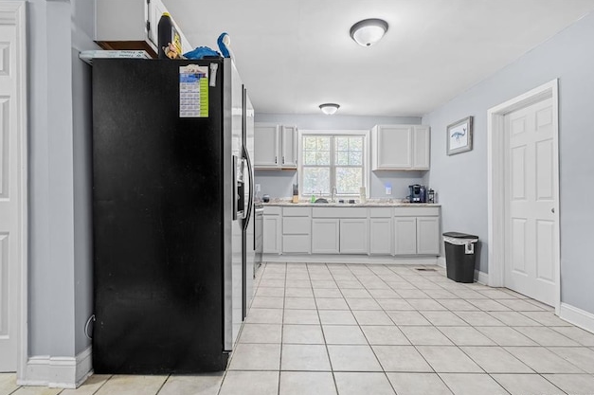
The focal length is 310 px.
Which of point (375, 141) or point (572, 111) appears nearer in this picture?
point (572, 111)

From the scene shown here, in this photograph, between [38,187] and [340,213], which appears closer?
[38,187]

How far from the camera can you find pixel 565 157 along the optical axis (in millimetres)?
2667

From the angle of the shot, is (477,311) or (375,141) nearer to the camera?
(477,311)

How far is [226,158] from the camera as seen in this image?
177cm

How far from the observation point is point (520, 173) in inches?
136

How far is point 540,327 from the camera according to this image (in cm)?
248

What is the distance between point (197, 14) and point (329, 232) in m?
3.46

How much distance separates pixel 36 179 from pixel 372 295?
299 centimetres

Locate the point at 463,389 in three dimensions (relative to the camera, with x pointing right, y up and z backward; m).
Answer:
(0.88, -1.02, -1.63)

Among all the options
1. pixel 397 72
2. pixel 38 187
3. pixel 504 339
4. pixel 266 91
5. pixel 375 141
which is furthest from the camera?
pixel 375 141

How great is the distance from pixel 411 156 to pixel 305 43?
3096mm

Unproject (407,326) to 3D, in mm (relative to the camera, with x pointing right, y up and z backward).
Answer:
(887, -1031, -2473)

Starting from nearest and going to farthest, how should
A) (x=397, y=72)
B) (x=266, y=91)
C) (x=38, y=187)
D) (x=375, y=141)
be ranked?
(x=38, y=187)
(x=397, y=72)
(x=266, y=91)
(x=375, y=141)

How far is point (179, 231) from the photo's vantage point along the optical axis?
5.75ft

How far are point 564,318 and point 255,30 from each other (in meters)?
3.69

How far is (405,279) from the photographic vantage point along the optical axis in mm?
4009

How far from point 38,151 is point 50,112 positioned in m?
0.23

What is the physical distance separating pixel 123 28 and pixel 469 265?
13.7 ft

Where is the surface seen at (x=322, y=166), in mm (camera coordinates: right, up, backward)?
(471, 578, -5721)

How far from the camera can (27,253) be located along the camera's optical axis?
167cm

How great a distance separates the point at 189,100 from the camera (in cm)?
174

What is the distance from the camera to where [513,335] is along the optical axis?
2312 mm
